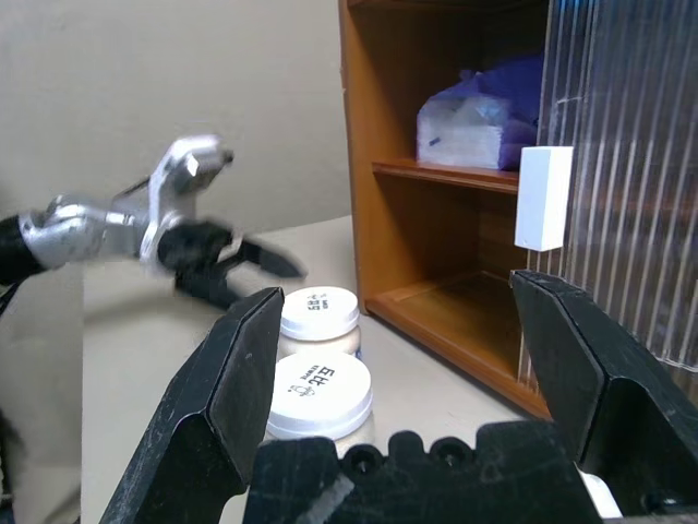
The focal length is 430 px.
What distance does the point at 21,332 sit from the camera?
0.851 m

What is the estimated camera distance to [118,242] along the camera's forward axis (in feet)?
1.285

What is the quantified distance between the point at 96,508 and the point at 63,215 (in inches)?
10.34

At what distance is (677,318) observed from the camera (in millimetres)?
192

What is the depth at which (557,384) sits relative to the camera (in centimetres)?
8.3

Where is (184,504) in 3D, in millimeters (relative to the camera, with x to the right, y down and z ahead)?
(-24, 37, 65)

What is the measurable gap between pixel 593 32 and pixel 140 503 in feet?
0.838

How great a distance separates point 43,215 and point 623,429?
18.31 inches

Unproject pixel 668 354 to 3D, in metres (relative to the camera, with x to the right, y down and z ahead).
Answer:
(0.150, 0.043, 0.197)

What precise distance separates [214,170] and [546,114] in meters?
0.255

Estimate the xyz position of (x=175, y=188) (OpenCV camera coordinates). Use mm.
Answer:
(-142, -62, 357)

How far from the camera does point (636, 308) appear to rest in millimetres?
206

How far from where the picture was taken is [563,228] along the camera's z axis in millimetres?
229

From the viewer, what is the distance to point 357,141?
0.393 m

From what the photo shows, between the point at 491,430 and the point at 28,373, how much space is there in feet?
3.556

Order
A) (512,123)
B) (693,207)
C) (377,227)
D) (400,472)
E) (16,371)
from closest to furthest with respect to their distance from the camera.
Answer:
1. (400,472)
2. (693,207)
3. (512,123)
4. (377,227)
5. (16,371)

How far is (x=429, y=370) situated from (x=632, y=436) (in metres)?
0.294

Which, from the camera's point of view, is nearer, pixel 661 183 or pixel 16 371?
pixel 661 183

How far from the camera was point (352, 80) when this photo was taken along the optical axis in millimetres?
380

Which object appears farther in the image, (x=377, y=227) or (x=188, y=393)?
(x=377, y=227)

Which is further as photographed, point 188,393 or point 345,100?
point 345,100

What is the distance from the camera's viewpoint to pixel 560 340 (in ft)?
0.269

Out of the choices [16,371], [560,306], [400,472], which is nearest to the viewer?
[400,472]
